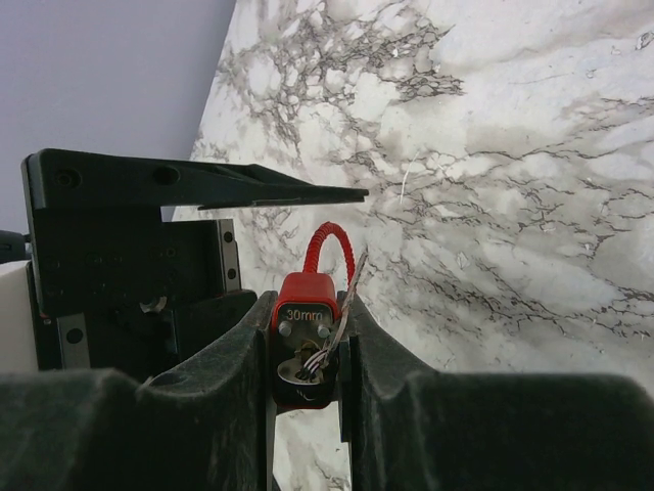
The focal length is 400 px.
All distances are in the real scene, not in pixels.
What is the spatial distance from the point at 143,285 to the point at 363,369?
129 mm

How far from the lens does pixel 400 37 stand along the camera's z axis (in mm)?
336

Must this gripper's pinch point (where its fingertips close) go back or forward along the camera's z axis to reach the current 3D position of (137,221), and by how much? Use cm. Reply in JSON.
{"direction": "forward", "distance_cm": 2.3}

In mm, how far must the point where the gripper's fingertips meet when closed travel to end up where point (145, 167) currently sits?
80

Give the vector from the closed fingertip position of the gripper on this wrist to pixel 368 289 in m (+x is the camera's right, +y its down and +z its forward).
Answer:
(0.038, 0.016, 0.172)

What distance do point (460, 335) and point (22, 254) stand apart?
0.811 ft

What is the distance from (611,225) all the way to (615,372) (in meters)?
0.070

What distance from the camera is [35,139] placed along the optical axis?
63.5cm

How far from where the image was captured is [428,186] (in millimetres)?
290

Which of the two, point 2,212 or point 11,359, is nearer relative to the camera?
point 11,359

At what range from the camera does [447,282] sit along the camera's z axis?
0.870 ft

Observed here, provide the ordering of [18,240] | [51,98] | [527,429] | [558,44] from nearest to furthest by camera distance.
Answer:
[527,429] < [18,240] < [558,44] < [51,98]

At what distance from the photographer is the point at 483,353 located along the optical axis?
23.7cm

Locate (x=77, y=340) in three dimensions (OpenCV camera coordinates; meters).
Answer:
(-0.101, 0.037, 0.159)

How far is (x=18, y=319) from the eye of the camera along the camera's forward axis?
148mm

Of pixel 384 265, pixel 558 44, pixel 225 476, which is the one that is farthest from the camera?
pixel 384 265

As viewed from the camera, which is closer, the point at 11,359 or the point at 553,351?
the point at 11,359

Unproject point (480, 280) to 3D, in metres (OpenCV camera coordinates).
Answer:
(0.093, 0.020, 0.246)

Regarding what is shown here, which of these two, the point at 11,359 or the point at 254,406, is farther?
the point at 11,359

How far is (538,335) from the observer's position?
0.215m

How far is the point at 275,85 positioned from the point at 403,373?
49.6cm

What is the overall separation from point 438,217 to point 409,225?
0.087 feet

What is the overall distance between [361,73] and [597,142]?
0.737 ft

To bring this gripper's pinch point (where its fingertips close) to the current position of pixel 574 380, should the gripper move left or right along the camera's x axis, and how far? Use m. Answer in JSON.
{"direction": "right", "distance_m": 0.028}

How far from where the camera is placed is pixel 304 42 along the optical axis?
18.33 inches

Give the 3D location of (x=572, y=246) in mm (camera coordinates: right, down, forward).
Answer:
(127, -1, 208)

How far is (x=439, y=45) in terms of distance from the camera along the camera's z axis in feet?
0.984
